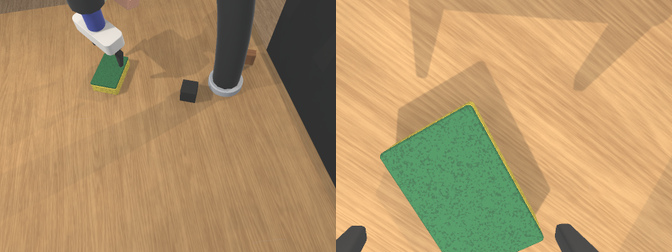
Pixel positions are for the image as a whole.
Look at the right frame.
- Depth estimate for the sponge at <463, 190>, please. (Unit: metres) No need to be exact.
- Around 0.17 m
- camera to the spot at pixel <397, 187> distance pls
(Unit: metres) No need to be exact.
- Around 0.20 m
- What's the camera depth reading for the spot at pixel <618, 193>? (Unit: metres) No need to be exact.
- Around 0.22 m
